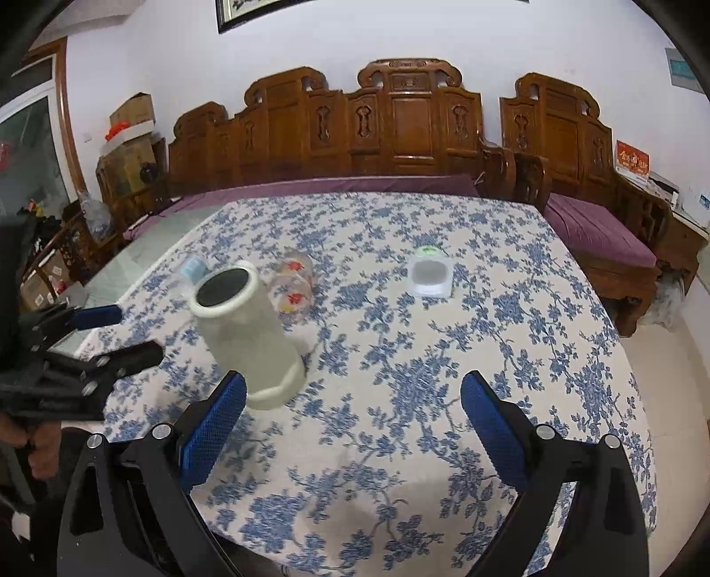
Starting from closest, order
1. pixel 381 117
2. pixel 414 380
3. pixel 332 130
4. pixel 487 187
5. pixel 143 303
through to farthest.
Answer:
pixel 414 380, pixel 143 303, pixel 487 187, pixel 381 117, pixel 332 130

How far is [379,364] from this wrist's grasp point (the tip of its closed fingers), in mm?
180

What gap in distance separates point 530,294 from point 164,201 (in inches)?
85.74

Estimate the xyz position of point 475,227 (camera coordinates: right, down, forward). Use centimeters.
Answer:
(26.4, -15.8, 54.0)

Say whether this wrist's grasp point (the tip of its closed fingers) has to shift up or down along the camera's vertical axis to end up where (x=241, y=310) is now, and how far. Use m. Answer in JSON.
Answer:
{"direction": "up", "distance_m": 0.027}

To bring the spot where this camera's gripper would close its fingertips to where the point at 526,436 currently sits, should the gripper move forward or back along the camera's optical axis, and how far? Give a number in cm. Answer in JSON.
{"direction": "back", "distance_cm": 6.2}

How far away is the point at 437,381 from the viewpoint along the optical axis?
277 mm

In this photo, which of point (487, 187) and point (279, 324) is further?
point (487, 187)

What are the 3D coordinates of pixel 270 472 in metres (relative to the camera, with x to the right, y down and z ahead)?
(-0.078, 0.164, 0.214)

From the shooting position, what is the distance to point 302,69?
3.551 ft

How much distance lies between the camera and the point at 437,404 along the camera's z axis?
0.839 ft

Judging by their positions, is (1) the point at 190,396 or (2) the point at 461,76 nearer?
(1) the point at 190,396

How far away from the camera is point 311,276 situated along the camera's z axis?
1.287ft

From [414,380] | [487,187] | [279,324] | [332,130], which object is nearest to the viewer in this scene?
[279,324]

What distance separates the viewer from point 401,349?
31.7 cm

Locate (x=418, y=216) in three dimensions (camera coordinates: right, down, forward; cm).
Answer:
(15.0, -19.1, 59.8)

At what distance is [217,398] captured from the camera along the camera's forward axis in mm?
90

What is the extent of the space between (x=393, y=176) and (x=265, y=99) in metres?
0.916

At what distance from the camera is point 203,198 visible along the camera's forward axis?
144.7 cm

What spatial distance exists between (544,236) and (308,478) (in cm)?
62.9

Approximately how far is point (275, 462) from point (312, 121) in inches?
60.13

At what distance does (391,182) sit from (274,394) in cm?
111.5

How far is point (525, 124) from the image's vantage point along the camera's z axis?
3.126 feet

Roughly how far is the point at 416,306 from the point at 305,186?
1.099 m

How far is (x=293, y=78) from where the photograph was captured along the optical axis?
1.125 meters

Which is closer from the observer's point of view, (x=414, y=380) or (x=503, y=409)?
(x=503, y=409)

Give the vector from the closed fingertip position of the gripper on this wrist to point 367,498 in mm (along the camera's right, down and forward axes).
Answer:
(11, 135, 62)
